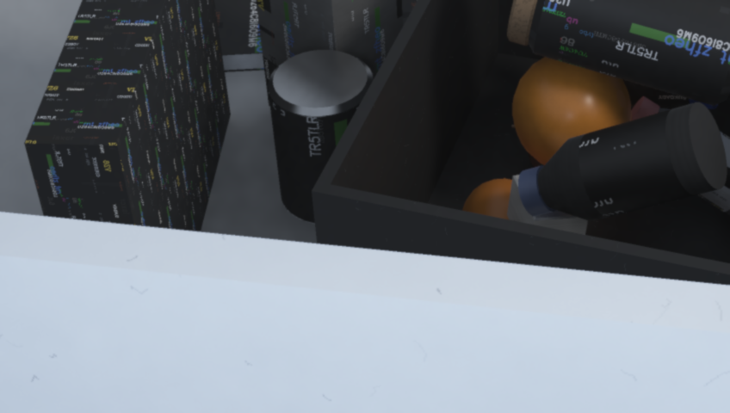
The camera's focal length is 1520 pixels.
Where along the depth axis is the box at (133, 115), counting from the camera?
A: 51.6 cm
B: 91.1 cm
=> B
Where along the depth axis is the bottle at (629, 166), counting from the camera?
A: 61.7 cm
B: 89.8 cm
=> B
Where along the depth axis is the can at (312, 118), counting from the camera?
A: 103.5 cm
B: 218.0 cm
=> A
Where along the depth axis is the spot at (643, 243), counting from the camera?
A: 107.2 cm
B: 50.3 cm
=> A
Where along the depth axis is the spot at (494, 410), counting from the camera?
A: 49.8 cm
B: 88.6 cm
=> A
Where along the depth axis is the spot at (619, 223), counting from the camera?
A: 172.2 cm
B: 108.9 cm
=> B
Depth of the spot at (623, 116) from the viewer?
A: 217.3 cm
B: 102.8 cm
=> B
